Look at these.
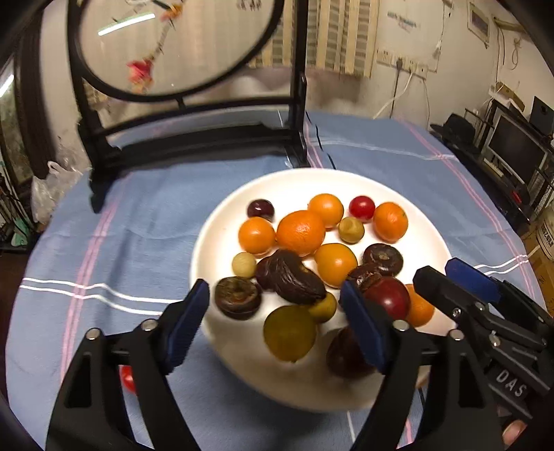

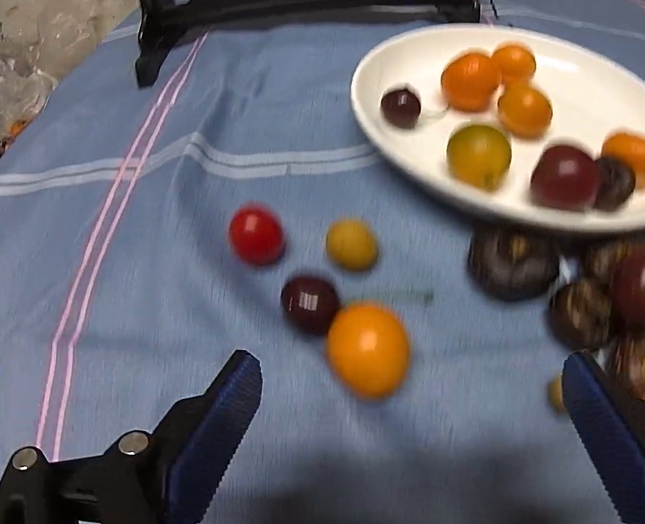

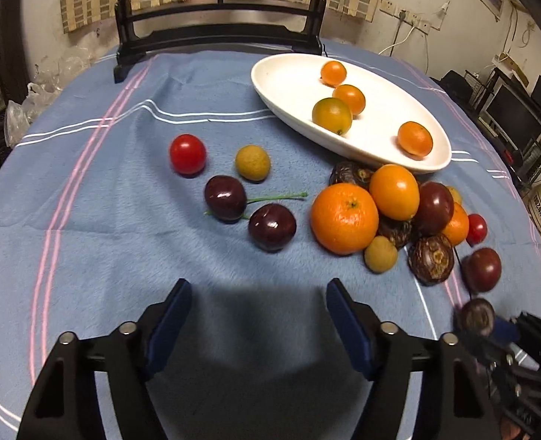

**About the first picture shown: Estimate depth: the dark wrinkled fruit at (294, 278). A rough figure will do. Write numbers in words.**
one hundred forty-nine millimetres

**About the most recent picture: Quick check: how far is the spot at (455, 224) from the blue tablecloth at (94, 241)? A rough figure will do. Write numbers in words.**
two hundred seventy-four millimetres

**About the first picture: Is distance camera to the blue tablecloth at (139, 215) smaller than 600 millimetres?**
yes

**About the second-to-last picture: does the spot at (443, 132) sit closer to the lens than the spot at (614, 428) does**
no

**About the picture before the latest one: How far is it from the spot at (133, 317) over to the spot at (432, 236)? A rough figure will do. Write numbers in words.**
one hundred sixty-eight millimetres

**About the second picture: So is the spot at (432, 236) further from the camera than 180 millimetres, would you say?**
yes

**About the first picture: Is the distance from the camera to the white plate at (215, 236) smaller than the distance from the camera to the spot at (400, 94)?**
yes

